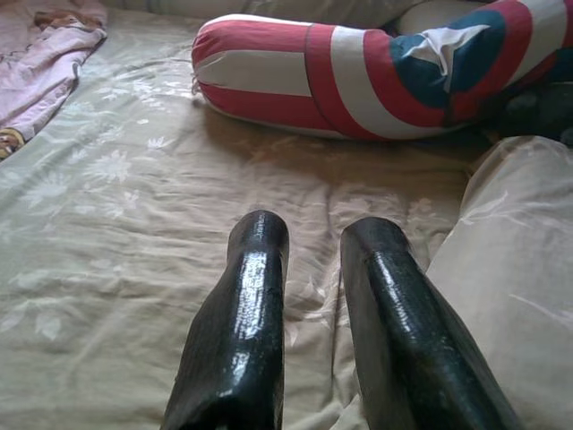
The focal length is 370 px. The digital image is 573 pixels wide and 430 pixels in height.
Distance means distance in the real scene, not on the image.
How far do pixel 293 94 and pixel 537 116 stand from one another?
420 millimetres

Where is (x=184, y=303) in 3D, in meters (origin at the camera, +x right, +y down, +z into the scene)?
(-0.121, 0.104, 0.430)

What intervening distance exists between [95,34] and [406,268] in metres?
1.170

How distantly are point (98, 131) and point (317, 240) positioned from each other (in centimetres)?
48.1

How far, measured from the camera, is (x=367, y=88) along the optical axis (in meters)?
0.629

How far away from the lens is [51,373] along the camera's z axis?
359 millimetres

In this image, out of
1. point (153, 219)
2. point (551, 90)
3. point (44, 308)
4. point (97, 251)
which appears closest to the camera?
point (44, 308)

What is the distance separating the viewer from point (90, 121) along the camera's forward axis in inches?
28.22

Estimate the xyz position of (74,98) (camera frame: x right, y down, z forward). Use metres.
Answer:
(-0.454, -0.249, 0.771)

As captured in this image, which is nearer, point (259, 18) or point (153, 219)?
point (153, 219)

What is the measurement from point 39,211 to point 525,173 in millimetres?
717

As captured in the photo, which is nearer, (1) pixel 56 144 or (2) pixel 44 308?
(2) pixel 44 308

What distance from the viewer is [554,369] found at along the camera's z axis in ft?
0.947

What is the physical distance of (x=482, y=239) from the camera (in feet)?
1.465

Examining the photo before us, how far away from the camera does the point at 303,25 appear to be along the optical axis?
0.665 m

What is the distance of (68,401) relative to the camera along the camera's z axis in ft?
1.118

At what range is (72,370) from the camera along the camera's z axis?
0.363 meters

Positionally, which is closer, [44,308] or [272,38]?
[44,308]

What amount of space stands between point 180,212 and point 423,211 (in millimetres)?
394

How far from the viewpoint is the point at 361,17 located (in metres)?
1.104

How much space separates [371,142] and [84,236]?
53.4 cm

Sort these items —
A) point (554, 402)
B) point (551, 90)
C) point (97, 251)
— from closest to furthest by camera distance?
1. point (554, 402)
2. point (97, 251)
3. point (551, 90)

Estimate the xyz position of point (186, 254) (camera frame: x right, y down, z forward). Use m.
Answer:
(-0.136, 0.053, 0.489)
